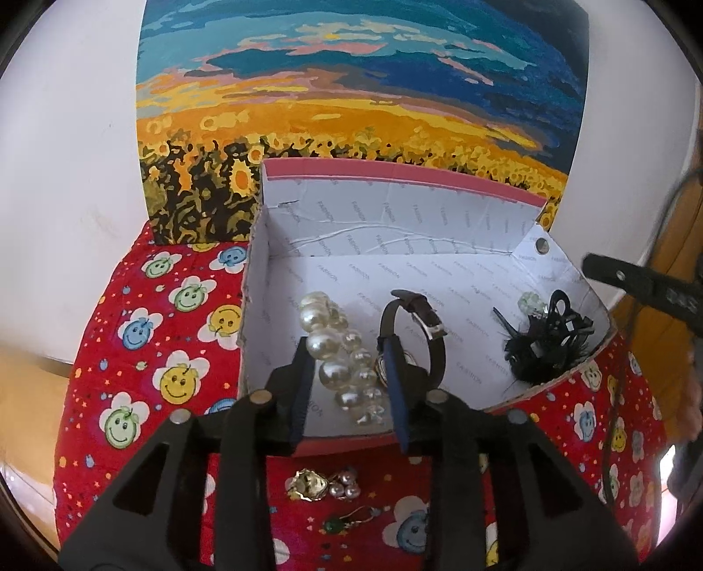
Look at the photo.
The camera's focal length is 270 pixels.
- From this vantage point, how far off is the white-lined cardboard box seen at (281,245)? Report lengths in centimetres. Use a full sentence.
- The estimated depth of the white-lined cardboard box seen at (281,245) from the camera is 22.2 centimetres.
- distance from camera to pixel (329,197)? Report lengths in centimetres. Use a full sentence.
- The estimated depth of pixel (329,197) from the camera is 19.7 centimetres.
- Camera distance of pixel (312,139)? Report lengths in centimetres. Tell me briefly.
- Pixel (312,139) sits 20.0 centimetres from the camera.
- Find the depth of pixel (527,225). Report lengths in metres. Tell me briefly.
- From the lens, pixel (527,225) is about 0.242 metres away.
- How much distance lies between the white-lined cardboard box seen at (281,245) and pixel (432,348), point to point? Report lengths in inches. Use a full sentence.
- The estimated distance from pixel (432,348) to the white-lined cardboard box seen at (281,245) is 6.1 inches.
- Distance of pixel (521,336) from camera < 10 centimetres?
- No
